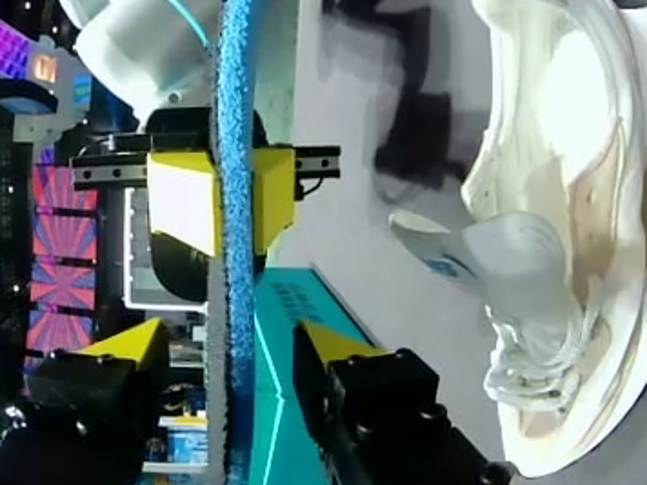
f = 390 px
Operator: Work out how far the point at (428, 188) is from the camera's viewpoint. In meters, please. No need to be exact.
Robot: It's roughly 0.4m from the lens.
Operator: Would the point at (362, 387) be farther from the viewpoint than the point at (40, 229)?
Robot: no
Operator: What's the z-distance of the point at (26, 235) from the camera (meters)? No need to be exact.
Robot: 5.2m or so.
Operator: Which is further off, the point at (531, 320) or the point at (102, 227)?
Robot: The more distant is the point at (102, 227).
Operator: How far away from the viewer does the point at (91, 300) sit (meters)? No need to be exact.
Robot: The camera is 5.8m from the point at (91, 300).
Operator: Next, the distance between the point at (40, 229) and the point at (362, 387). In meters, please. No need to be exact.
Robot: ~7.1m
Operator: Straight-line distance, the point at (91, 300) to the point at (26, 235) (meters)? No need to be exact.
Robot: Roughly 1.7m in a straight line.
